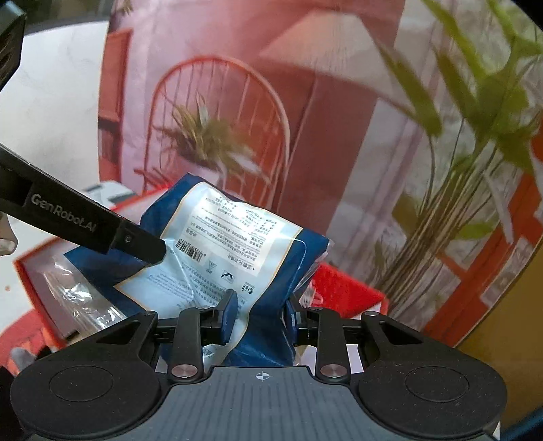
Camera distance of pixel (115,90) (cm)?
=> 61.3 centimetres
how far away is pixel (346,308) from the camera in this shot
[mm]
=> 268 millimetres
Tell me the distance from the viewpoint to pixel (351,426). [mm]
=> 37 millimetres
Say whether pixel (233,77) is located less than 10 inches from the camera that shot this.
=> no
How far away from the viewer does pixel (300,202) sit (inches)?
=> 19.3 inches
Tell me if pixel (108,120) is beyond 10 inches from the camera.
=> yes
